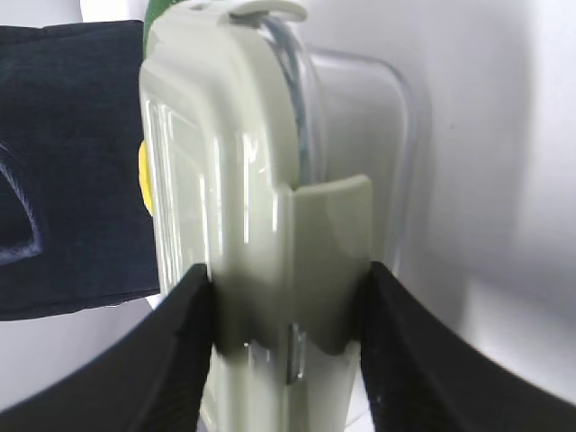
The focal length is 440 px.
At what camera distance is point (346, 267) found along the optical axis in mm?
99

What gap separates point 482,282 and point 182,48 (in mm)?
102

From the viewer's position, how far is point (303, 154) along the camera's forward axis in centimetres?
9.0

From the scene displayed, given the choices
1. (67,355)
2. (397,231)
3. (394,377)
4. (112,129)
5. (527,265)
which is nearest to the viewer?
(394,377)

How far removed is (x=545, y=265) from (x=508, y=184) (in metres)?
0.020

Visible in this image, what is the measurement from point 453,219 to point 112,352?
91 mm

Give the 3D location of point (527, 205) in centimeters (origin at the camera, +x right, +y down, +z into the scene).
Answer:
(5.5, 0.1, 10.3)

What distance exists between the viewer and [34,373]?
86.8 centimetres

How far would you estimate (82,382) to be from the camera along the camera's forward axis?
0.068 metres

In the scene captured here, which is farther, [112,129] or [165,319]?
[112,129]

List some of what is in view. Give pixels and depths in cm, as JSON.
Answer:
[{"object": "lunch box", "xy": [234, 179], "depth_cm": 9.7}]

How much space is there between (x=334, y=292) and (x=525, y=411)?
0.047 meters

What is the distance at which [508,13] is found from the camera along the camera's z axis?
9.9cm

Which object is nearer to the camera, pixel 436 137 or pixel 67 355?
pixel 436 137

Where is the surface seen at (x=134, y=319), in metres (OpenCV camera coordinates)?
(-0.329, 0.253, 0.941)

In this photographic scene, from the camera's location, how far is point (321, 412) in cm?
11.1

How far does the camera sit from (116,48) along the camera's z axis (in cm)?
35.7

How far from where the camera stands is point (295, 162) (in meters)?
0.088
